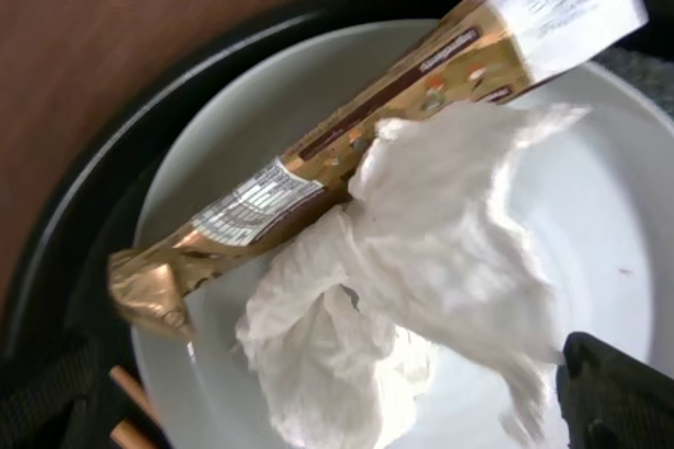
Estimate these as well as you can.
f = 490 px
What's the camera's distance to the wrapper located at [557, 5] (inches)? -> 3.8
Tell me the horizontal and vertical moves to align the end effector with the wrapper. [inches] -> 1.9 right, 2.4 up
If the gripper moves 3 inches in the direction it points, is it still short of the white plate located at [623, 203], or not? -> nope
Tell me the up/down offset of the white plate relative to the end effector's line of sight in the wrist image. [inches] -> 0.2 up
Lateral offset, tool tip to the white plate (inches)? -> 3.4 right
